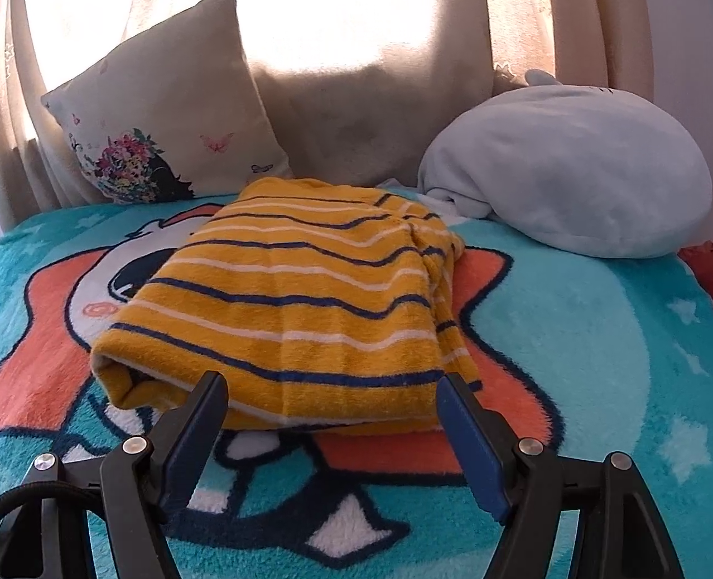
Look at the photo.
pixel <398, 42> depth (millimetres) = 363
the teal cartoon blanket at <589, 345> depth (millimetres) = 212
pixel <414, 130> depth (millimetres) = 461
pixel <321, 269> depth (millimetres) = 193
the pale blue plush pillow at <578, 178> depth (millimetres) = 264
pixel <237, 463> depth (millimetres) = 154
